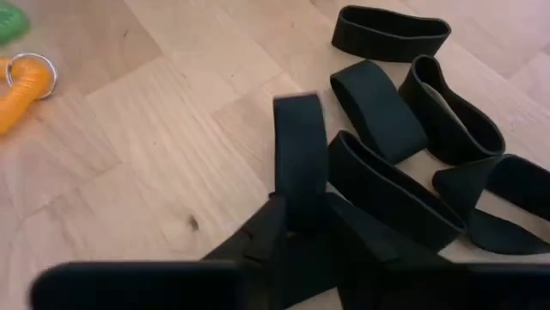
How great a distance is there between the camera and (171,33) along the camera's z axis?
163 millimetres

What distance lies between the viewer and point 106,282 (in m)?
0.035

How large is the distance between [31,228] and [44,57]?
99 millimetres

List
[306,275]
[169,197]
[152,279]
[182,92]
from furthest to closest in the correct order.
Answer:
[182,92]
[169,197]
[306,275]
[152,279]

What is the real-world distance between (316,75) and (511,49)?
0.120 meters

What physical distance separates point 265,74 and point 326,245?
0.311ft

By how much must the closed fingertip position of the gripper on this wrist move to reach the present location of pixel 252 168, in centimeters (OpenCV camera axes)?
(-2.2, -1.3, 2.0)

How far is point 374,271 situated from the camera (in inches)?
2.39

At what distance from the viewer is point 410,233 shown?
0.109 m

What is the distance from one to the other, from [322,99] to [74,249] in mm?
132

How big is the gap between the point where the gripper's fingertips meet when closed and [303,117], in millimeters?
34

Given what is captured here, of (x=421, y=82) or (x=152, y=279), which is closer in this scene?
(x=152, y=279)

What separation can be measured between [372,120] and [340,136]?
0.061 ft

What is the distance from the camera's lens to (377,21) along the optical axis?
0.511 feet

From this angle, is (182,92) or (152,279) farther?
(182,92)

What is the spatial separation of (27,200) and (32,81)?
0.061 metres

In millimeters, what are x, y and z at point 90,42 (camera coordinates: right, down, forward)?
(-108, -66, 159)

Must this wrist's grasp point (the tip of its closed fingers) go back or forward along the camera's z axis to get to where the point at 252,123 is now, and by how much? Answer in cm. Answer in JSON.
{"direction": "forward", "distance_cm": 2.9}

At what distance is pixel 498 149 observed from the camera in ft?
0.378

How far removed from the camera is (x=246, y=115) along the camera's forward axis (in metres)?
0.140

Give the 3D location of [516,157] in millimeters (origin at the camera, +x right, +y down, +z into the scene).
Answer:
(101, 0, 115)

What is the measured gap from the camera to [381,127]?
122mm

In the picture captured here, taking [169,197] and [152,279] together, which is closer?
[152,279]

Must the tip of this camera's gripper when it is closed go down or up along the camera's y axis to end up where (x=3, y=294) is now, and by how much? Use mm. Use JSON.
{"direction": "down", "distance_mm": 35}

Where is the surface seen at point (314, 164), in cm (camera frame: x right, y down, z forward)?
(1.4, 0.3, 10.5)

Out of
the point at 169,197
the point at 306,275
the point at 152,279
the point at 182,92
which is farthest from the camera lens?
the point at 182,92

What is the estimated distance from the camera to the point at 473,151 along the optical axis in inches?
4.62
